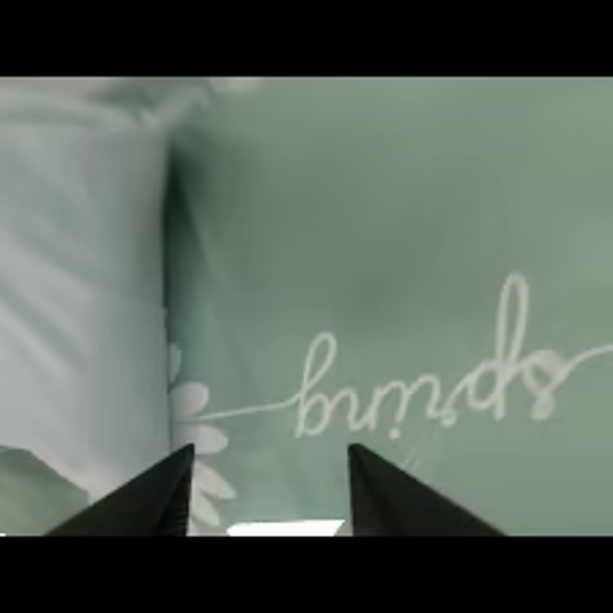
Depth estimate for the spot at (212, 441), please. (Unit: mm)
276 millimetres
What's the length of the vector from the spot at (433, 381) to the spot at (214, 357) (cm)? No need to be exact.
9 centimetres
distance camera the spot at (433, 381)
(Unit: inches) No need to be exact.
8 inches
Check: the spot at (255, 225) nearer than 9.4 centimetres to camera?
No
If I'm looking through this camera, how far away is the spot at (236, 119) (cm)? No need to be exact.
21 centimetres
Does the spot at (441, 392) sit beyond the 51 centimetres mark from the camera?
No
